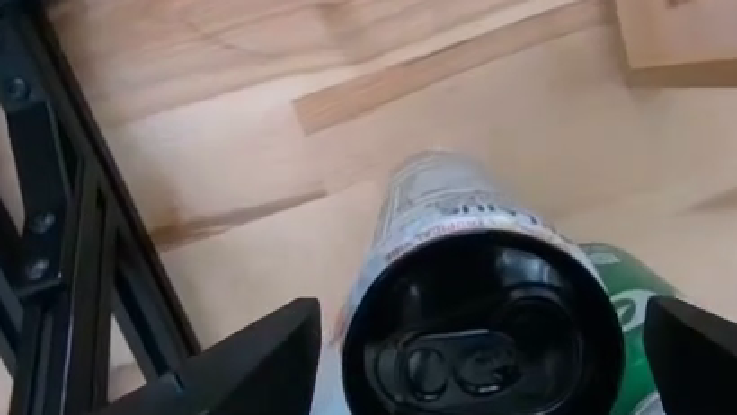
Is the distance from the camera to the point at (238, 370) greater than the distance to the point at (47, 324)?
No.
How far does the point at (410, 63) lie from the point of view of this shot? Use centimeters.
25.5 centimeters.
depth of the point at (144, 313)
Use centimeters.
25.9 centimeters.
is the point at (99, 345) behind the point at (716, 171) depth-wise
No.
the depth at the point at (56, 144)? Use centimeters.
23.4 centimeters.
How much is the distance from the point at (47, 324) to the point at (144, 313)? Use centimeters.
5.5 centimeters.
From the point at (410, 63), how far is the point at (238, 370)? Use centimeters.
20.0 centimeters.
